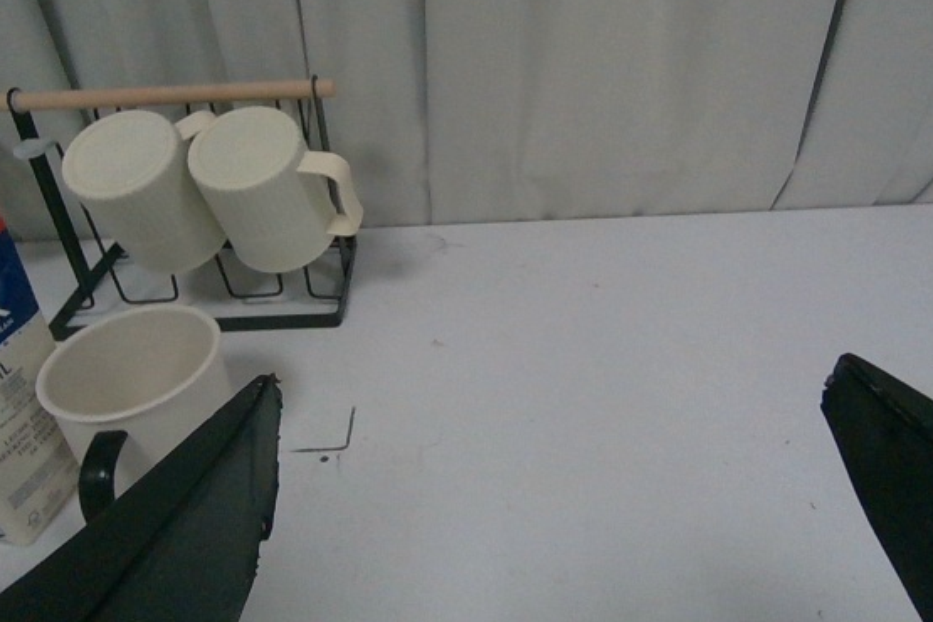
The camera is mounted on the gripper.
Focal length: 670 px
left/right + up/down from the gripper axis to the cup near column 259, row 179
Left by 14.1cm / down by 11.2cm
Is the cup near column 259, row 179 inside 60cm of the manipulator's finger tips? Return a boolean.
True
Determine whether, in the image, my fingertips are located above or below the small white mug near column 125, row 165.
Below
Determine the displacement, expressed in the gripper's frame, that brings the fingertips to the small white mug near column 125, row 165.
Left by 22.8cm / down by 10.7cm / forward by 30.8cm
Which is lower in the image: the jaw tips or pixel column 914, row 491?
Pixel column 914, row 491
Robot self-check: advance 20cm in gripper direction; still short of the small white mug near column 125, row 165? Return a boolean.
True
